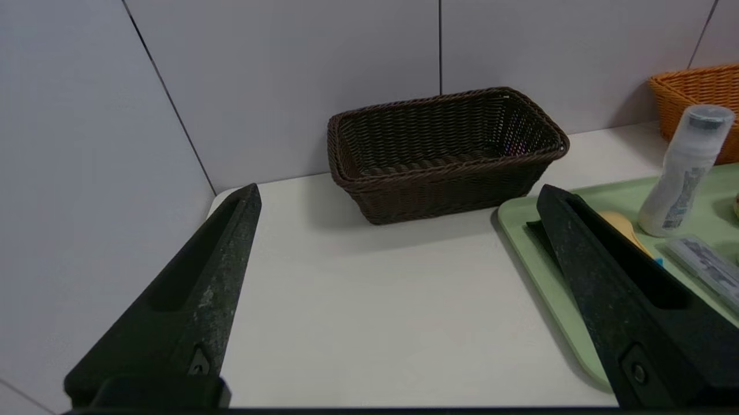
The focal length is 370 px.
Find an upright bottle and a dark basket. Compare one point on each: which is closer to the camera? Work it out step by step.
Upright bottle: pixel (681, 170), depth ≈ 37.7 cm
Dark basket: pixel (444, 153), depth ≈ 60.8 cm
Depths: 37.7 < 60.8
Closer to the camera: upright bottle
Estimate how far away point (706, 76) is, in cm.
57.6
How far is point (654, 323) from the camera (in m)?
0.07
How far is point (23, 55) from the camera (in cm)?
30.6
